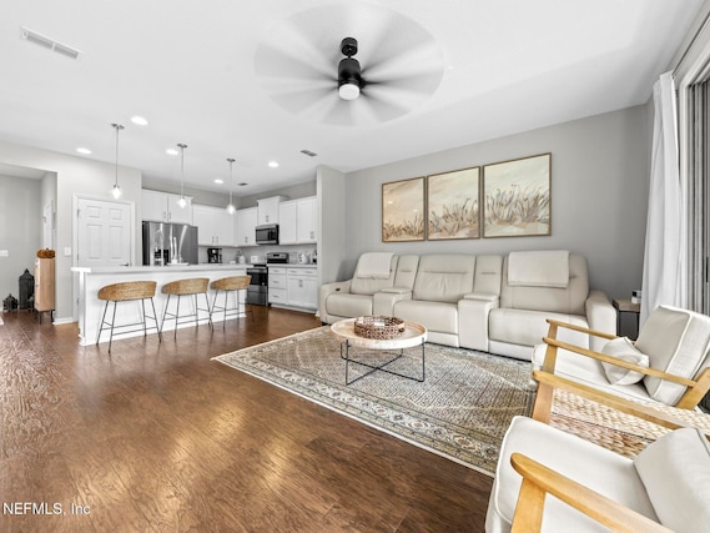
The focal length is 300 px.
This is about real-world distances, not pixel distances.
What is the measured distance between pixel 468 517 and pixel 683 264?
238 centimetres

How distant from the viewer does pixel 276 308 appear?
6081 mm

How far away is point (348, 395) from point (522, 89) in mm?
3134

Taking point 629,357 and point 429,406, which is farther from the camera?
point 429,406

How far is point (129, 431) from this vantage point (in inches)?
70.2

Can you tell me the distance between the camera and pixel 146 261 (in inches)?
217

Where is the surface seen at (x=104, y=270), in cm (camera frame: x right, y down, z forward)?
(-300, 4, 355)

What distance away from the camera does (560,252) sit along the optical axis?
3405mm

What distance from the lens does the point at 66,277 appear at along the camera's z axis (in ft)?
15.3

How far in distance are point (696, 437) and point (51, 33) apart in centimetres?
398

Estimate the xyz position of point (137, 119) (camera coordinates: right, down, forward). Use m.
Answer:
(-2.48, -1.68, 3.39)

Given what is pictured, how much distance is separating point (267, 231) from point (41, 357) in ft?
13.3

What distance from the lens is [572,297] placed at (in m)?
3.22

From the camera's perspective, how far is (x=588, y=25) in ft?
6.72

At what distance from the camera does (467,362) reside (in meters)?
2.95

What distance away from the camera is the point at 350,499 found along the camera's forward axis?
1.31m

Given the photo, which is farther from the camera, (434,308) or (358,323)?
(434,308)

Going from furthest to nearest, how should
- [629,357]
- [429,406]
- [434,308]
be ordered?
[434,308]
[429,406]
[629,357]

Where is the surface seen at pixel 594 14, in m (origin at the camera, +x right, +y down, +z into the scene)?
(1.55, -1.63, 1.96)

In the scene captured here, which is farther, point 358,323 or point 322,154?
point 322,154

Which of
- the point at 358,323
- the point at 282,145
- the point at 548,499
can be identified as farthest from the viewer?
the point at 282,145

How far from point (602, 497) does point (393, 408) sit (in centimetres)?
150

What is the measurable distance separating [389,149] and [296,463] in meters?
4.07
